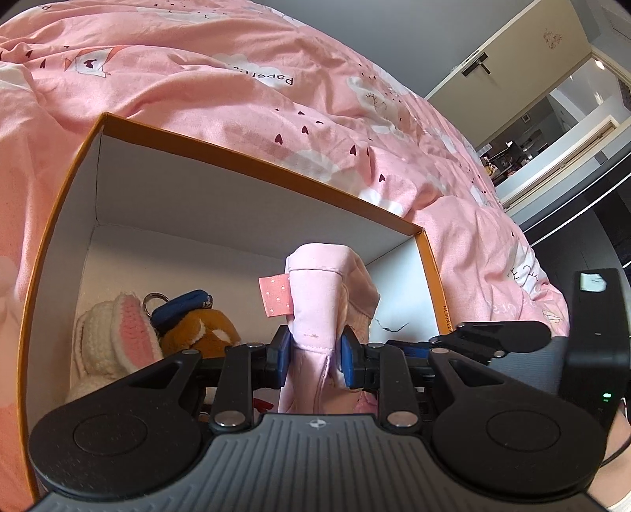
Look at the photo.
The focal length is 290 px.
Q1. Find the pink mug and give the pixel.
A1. I don't see a pink mug.

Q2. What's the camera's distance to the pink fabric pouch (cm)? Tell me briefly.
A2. Somewhere near 13.4 cm.

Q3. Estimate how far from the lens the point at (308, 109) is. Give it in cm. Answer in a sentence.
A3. Its depth is about 39.3 cm.

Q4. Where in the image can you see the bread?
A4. I can't spot any bread.

